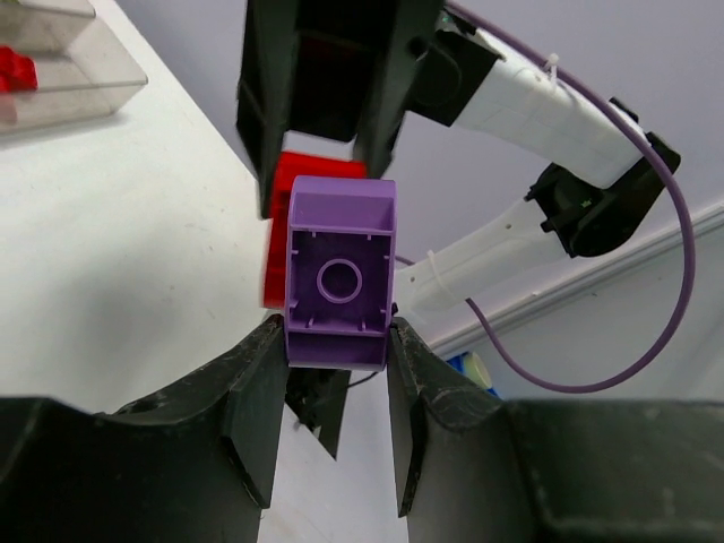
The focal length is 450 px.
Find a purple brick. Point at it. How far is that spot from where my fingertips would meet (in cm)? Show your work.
Where the fingertips would meet: pixel (337, 325), depth: about 14.9 cm
Purple brick: pixel (343, 220), depth: about 13.4 cm
Forward = object depth - fingertip depth = 13.4 - 14.9 = -1.5 cm
Right of the fingertips: about 0.2 cm
Down from the fingertips: about -3.4 cm
Total distance = sqrt(forward^2 + right^2 + down^2) = sqrt((-1.5)^2 + 0.2^2 + (-3.4)^2) = 3.7 cm
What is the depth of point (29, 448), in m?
0.035
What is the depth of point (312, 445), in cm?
51.4
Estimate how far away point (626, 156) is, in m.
0.379
